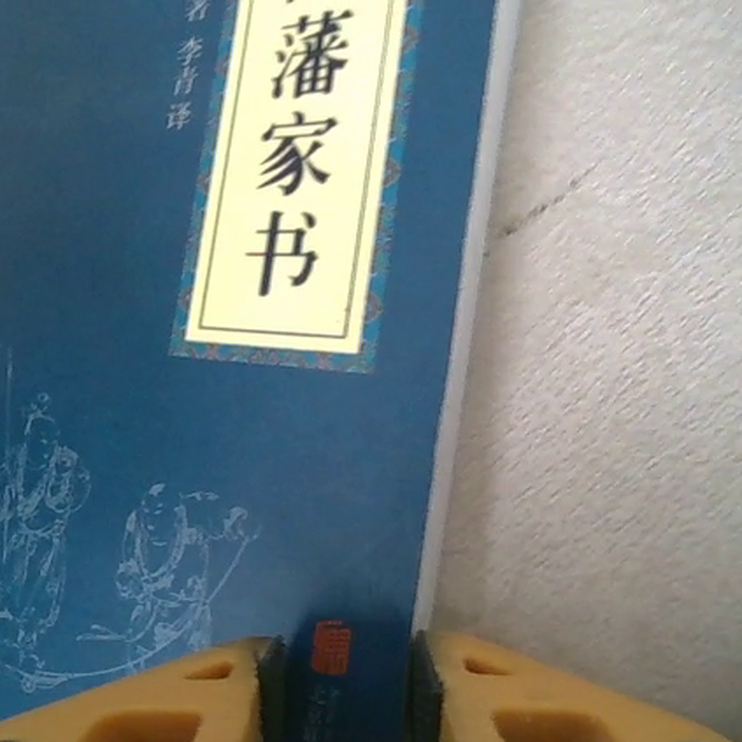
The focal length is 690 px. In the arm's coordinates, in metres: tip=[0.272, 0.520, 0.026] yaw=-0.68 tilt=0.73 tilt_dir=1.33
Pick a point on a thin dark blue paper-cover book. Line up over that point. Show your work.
Thin dark blue paper-cover book: at (121, 351)
Going straight down, the gripper lands at: (359, 679)
Offset right in the image ~ -0.035 m
Offset up in the image ~ 0.049 m
Image right, in the arm's axes = (cos(yaw), sin(yaw)) = (cos(-0.68), sin(-0.68)) = (0.778, -0.629)
Image up, in the arm's axes = (-sin(yaw), cos(yaw)) = (0.629, 0.778)
Move = offset right * image right + offset up * image up = -0.035 * (0.778, -0.629) + 0.049 * (0.629, 0.778) = (0.004, 0.060) m
New position = tip + move = (0.272, 0.520) + (0.004, 0.060) = (0.276, 0.580) m
Length of the move = sqrt(0.004**2 + 0.060**2) = 0.060 m
Lined up already (within 0.02 m)? 0.060 >= 0.02, so no
